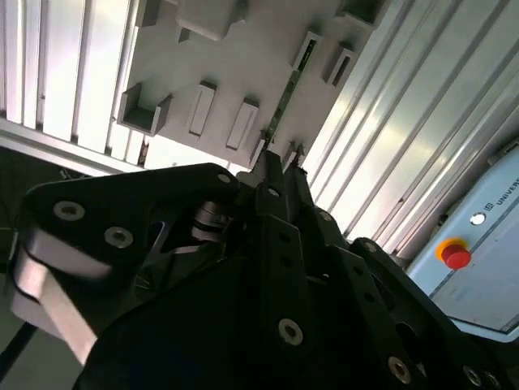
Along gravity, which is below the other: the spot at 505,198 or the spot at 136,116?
The spot at 136,116 is lower.

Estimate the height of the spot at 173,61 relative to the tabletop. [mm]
Its height is 0 mm.

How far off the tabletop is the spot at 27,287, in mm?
Its height is 288 mm.

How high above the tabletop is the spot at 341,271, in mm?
It's 273 mm up.

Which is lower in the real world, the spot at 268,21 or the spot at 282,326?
It's the spot at 268,21.

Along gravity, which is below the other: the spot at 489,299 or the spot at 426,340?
It's the spot at 489,299.

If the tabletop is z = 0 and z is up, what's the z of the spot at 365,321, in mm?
It's 292 mm up.

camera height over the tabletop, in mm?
The camera is at 339 mm.

